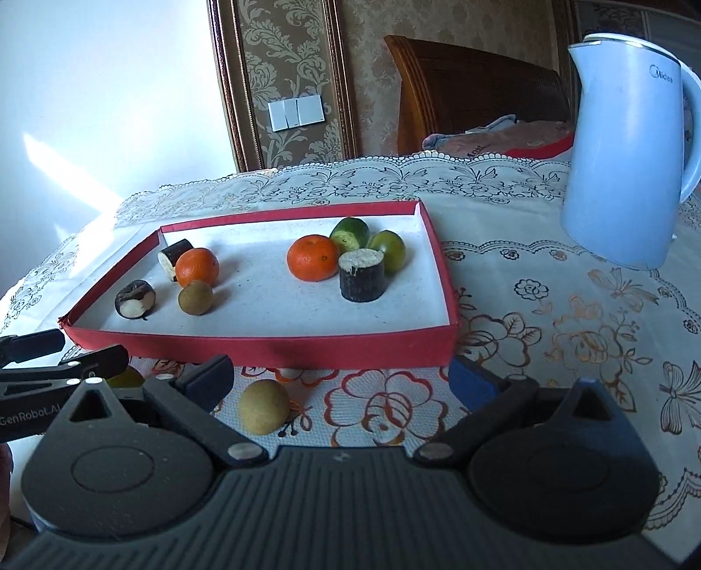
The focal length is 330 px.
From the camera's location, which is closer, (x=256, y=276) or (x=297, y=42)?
(x=256, y=276)

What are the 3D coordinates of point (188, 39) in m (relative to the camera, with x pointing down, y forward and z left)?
(-0.656, 0.644, 0.419)

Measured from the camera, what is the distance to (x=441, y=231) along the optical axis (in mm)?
326

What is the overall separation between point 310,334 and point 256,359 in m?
0.04

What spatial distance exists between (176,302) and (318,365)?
166 millimetres

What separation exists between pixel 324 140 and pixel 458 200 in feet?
2.34

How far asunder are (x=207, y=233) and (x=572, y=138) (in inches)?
67.54

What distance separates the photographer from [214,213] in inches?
18.43

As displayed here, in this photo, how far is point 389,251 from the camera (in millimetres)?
257

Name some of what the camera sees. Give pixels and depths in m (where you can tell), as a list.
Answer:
- pale blue kettle [631,145]
- tan round fruit [263,405]: 0.154 m
- floral mat [547,329]: 0.193 m
- red-rimmed shallow box [262,348]: 0.184 m
- brown kiwi [196,297]: 0.245 m

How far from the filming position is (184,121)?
0.76m

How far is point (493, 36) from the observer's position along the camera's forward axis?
4.144 ft

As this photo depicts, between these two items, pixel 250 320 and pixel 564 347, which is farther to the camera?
pixel 250 320

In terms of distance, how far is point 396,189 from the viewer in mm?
448

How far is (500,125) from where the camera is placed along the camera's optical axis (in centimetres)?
123.6

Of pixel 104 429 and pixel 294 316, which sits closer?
pixel 104 429

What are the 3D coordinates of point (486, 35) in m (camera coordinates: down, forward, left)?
(-1.270, 1.234, -0.759)

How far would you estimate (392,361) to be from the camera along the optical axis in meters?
0.18
